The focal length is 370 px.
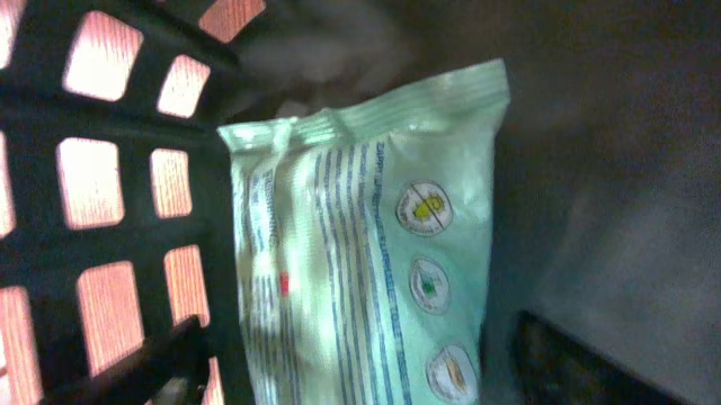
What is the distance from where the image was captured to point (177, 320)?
10.2cm

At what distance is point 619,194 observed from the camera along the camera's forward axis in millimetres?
98

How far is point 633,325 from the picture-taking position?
100 mm

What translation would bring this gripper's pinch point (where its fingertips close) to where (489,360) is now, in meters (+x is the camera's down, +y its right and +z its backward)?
(0.013, 0.039, -0.014)

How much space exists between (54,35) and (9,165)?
28 millimetres

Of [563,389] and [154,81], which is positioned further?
[154,81]

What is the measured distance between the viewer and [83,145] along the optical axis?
8.3 centimetres

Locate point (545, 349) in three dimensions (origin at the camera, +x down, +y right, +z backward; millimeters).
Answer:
(30, 38, -76)

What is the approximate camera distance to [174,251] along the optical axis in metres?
0.104

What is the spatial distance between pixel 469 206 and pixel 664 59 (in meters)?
0.066

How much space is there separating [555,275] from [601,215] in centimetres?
2.0

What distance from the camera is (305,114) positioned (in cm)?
11.7

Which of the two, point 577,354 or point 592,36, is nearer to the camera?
point 577,354

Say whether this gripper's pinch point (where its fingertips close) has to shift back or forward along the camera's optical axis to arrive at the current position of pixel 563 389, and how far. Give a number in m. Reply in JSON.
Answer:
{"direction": "back", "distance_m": 0.027}

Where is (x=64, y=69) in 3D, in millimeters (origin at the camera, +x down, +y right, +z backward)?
(-29, -63, -77)

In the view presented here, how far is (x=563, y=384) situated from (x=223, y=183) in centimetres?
10.6

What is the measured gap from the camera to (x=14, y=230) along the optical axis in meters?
0.070

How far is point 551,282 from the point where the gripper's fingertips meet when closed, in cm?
5.7

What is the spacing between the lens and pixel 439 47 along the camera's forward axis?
0.348ft

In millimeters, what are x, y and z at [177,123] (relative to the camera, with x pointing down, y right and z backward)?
(-24, -54, -106)

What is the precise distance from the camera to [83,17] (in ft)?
0.250

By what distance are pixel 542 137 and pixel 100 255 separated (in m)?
0.117

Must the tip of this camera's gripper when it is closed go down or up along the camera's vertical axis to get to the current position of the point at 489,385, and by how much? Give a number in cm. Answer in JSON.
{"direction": "down", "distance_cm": 2.1}

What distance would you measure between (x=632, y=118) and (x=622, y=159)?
1.1cm
